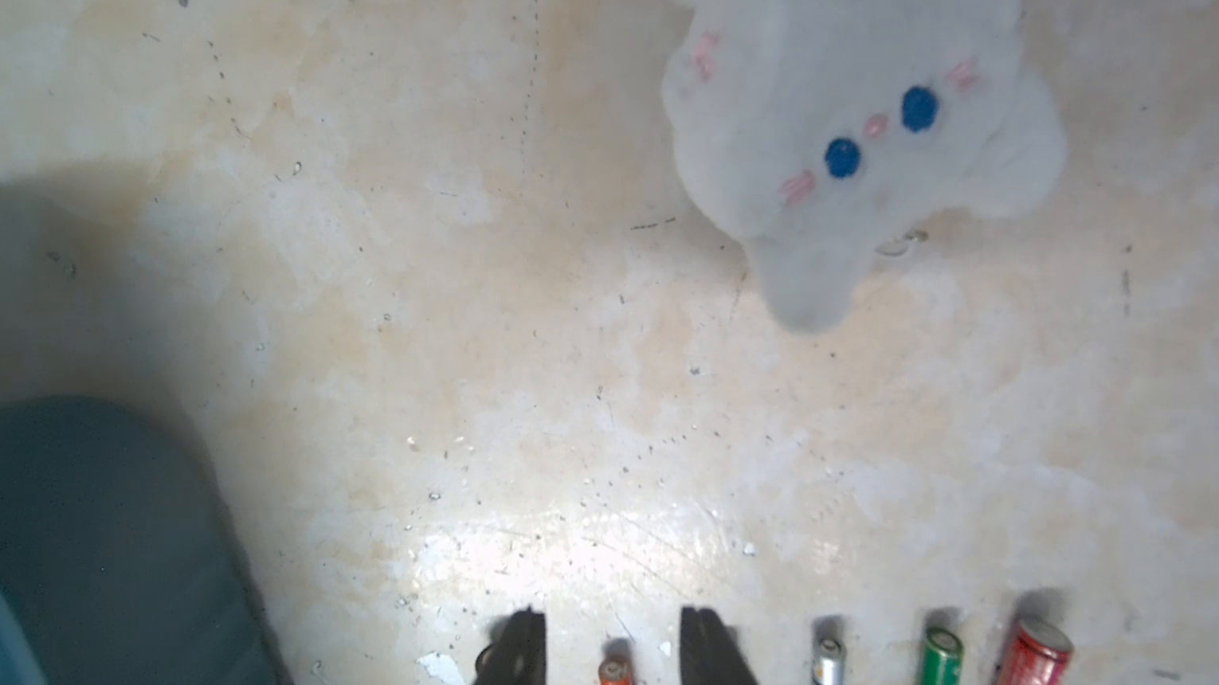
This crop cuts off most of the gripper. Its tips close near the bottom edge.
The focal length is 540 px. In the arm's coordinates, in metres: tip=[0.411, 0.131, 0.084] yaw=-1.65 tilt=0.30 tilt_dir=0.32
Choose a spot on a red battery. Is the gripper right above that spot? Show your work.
Red battery: pixel (1037, 656)
Where the gripper would land: (631, 471)
Error right in the picture ≈ 0.115 m
Error up in the picture ≈ -0.041 m
Picture right, in the arm's axes = (cos(yaw), sin(yaw)) = (cos(-1.65), sin(-1.65)) = (-0.079, -0.997)
Picture up, in the arm's axes = (-sin(yaw), cos(yaw)) = (0.997, -0.079)
Move = error right × picture right + error up × picture up = 0.115 × (-0.079, -0.997) + (-0.041) × (0.997, -0.079) = (-0.050, -0.111) m
Target = tip + move = (0.411, 0.131) + (-0.050, -0.111) = (0.361, 0.020) m
Length of the move = √((-0.050)² + (-0.111)²) = 0.122 m
Lined up (within 0.02 m)? 0.122 ≥ 0.02, so no
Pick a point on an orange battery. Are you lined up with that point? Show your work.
Orange battery: pixel (612, 670)
Where the gripper would land: (631, 471)
Error right in the picture ≈ -0.005 m
Error up in the picture ≈ -0.063 m
Picture right, in the arm's axes = (cos(yaw), sin(yaw)) = (cos(-1.65), sin(-1.65)) = (-0.079, -0.997)
Picture up, in the arm's axes = (-sin(yaw), cos(yaw)) = (0.997, -0.079)
Move = error right × picture right + error up × picture up = -0.005 × (-0.079, -0.997) + (-0.063) × (0.997, -0.079) = (-0.062, 0.010) m
Target = tip + move = (0.411, 0.131) + (-0.062, 0.010) = (0.349, 0.141) m
Length of the move = √((-0.062)² + 0.010²) = 0.063 m
Lined up (within 0.02 m)? 0.063 ≥ 0.02, so no
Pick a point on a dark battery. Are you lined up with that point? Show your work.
Dark battery: pixel (830, 653)
Where the gripper would land: (631, 471)
Error right in the picture ≈ 0.061 m
Error up in the picture ≈ -0.048 m
Picture right, in the arm's axes = (cos(yaw), sin(yaw)) = (cos(-1.65), sin(-1.65)) = (-0.079, -0.997)
Picture up, in the arm's axes = (-sin(yaw), cos(yaw)) = (0.997, -0.079)
Move = error right × picture right + error up × picture up = 0.061 × (-0.079, -0.997) + (-0.048) × (0.997, -0.079) = (-0.053, -0.057) m
Target = tip + move = (0.411, 0.131) + (-0.053, -0.057) = (0.358, 0.074) m
Length of the move = √((-0.053)² + (-0.057)²) = 0.078 m
Lined up (within 0.02 m)? 0.078 ≥ 0.02, so no
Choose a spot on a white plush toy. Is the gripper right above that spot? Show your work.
White plush toy: pixel (856, 105)
Where the gripper would land: (631, 471)
Error right in the picture ≈ 0.042 m
Error up in the picture ≈ 0.090 m
Picture right, in the arm's axes = (cos(yaw), sin(yaw)) = (cos(-1.65), sin(-1.65)) = (-0.079, -0.997)
Picture up, in the arm's axes = (-sin(yaw), cos(yaw)) = (0.997, -0.079)
Move = error right × picture right + error up × picture up = 0.042 × (-0.079, -0.997) + 0.090 × (0.997, -0.079) = (0.086, -0.049) m
Target = tip + move = (0.411, 0.131) + (0.086, -0.049) = (0.497, 0.082) m
Length of the move = √(0.086² + (-0.049)²) = 0.099 m
Lined up (within 0.02 m)? 0.099 ≥ 0.02, so no
